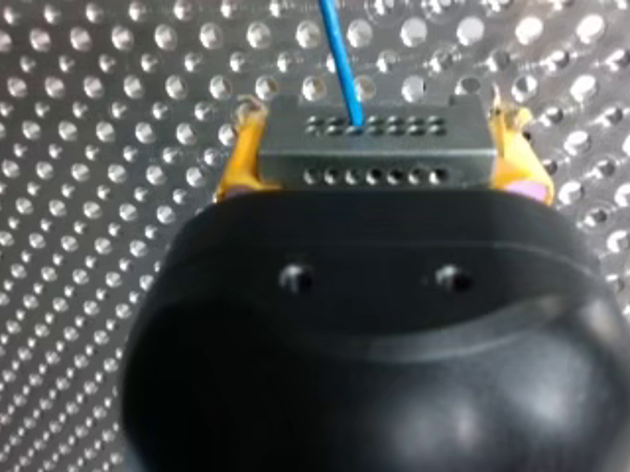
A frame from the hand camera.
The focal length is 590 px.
Q: Taking 5.5 cm as the threshold, is the grey connector at pixel <375, 158> beyond it from the camera? Answer yes or no.
A: Yes.
Q: Which is farther from the spot the photo was taken from, the point at <52, 111> or the point at <623, 154>?
A: point at <52, 111>
Q: Depth estimate for the point at <619, 439>, please. Give it in centimetres. Leave out the unit.
A: 7.3
Q: How far from the camera would you say the point at <386, 215> is in centimetres? Leave out the unit.
A: 8.6
